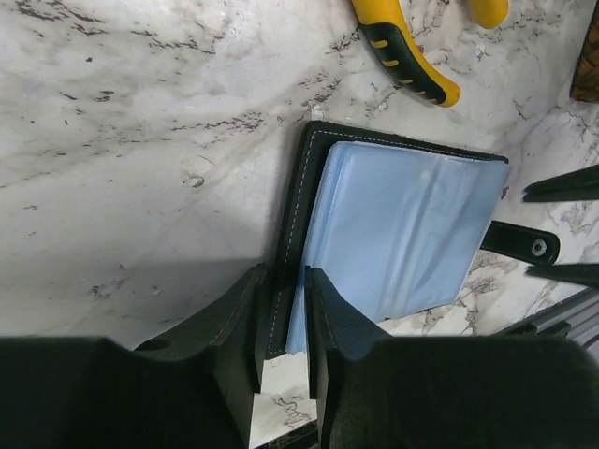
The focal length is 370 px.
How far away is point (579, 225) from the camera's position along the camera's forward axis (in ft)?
1.195

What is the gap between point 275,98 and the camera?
128 mm

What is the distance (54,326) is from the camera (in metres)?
0.114

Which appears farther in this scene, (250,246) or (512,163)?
(512,163)

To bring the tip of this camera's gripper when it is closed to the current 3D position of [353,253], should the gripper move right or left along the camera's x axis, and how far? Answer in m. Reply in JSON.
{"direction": "right", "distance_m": 0.030}

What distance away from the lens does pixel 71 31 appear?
9.0 centimetres

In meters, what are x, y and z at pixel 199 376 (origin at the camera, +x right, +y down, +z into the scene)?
(-0.017, 0.025, 0.061)

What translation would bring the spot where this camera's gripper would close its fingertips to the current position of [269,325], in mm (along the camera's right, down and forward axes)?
(-8, 23, 9)

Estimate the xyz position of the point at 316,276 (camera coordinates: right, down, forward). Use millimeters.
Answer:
(5, 17, 128)

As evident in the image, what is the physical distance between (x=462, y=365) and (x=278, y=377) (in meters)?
0.168

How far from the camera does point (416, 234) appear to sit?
19.4cm

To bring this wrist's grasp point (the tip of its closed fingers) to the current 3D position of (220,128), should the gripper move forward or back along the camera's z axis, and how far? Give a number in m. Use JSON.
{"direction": "back", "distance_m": 0.029}

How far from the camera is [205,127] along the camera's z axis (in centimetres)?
11.7

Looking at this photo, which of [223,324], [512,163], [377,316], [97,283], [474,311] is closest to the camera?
[223,324]

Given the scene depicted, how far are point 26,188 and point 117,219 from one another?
24 mm

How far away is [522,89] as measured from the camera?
0.698 feet

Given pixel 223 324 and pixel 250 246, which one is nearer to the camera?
pixel 223 324

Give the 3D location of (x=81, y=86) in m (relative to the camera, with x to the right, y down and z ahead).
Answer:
(-0.058, -0.037, 0.095)

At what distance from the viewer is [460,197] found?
0.678ft

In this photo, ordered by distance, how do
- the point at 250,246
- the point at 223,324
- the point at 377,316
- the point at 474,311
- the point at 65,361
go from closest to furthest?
the point at 65,361 < the point at 223,324 < the point at 250,246 < the point at 377,316 < the point at 474,311

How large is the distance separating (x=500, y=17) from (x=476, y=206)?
0.337 ft

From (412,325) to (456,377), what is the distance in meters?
0.227

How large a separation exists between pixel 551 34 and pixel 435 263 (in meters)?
0.147

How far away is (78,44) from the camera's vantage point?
92 millimetres

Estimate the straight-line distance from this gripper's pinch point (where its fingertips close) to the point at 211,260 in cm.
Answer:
3.0

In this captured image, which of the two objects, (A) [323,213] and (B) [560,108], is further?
(B) [560,108]

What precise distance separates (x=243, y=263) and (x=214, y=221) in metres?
0.023
